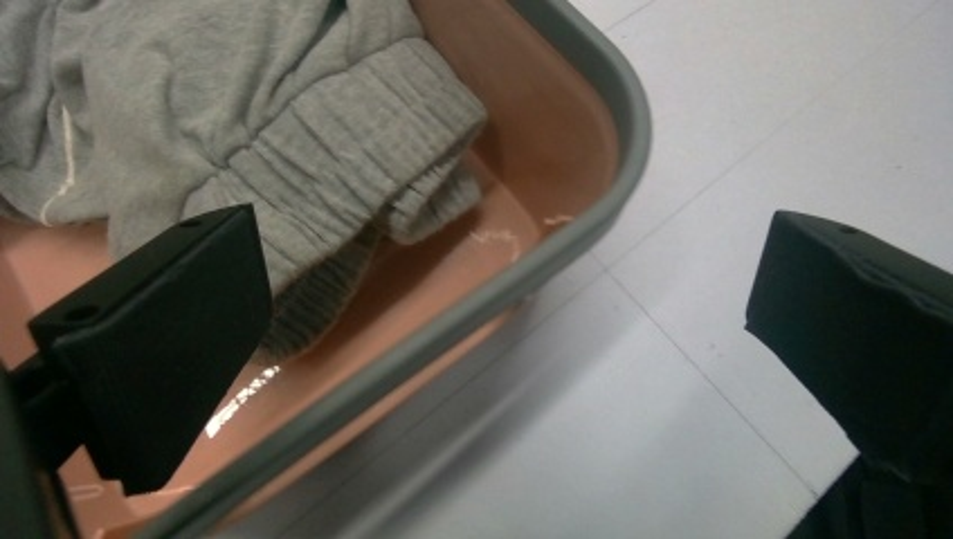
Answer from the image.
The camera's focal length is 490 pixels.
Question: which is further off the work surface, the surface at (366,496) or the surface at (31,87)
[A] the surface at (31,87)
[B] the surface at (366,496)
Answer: [A] the surface at (31,87)

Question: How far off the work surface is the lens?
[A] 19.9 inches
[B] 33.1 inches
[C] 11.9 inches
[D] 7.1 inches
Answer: [D] 7.1 inches

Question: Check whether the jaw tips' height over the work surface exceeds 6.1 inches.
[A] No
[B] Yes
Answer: [A] No

